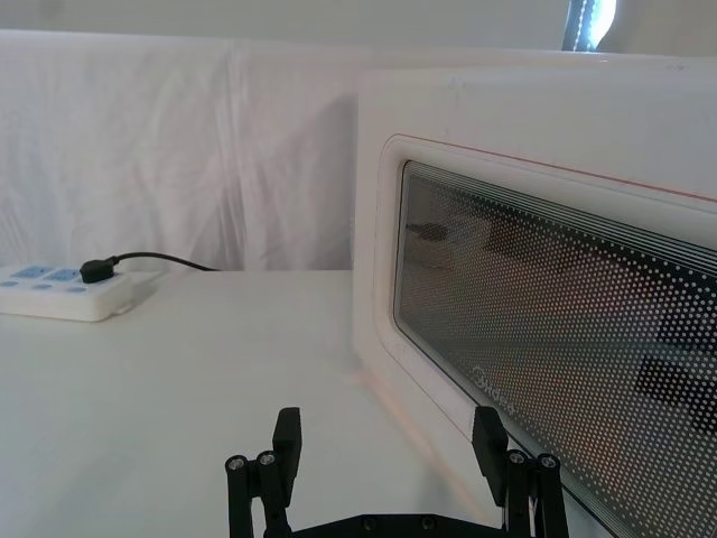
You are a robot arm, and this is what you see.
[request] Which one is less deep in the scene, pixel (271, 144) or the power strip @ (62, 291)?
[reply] the power strip @ (62, 291)
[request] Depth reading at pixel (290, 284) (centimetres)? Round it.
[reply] 58 cm
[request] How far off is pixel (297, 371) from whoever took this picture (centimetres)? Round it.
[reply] 40 cm
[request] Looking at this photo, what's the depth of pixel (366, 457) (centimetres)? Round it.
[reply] 31 cm
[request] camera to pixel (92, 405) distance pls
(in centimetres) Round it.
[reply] 35 cm
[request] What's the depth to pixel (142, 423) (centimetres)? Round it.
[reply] 33 cm
